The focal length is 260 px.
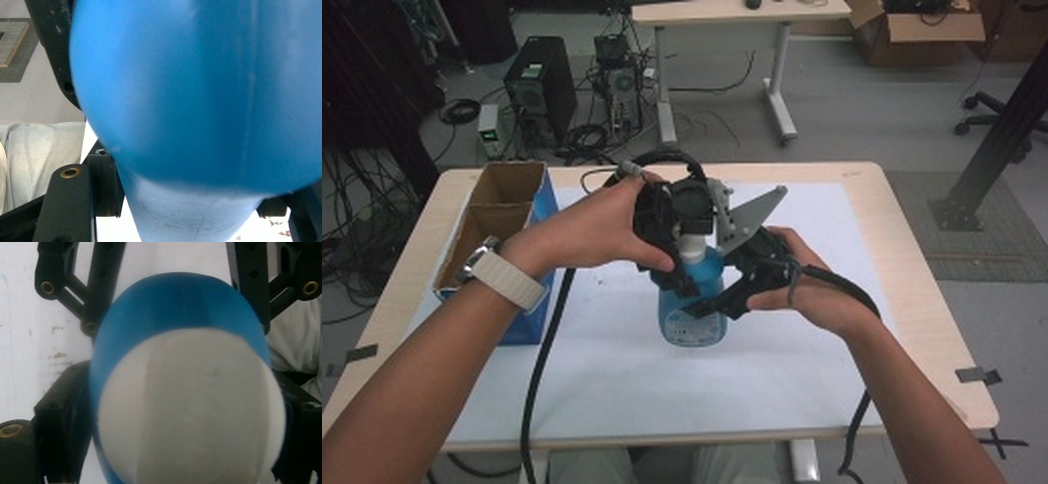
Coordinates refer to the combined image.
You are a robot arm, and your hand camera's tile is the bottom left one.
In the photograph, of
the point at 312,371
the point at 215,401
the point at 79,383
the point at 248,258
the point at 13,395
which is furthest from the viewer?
the point at 312,371

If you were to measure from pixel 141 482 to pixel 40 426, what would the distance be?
1.91 inches

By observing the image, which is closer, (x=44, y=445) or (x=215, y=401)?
(x=215, y=401)

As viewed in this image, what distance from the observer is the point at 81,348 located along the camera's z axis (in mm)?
318

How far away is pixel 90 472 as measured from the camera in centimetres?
31.6

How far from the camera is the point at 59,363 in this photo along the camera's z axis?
12.49 inches

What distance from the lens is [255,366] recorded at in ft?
0.151

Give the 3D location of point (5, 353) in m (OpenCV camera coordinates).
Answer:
(-0.197, -0.012, 0.317)

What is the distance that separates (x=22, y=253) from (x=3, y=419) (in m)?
0.211

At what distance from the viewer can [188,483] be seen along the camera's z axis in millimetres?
50

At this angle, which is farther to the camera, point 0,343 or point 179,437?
point 0,343

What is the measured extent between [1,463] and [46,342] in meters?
0.275

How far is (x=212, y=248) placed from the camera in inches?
12.73

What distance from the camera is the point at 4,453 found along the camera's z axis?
71 mm

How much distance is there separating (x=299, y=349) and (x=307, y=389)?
0.082 m

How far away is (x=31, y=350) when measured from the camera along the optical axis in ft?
1.041

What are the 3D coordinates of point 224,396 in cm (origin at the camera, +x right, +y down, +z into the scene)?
(1.1, 0.6, 4.6)
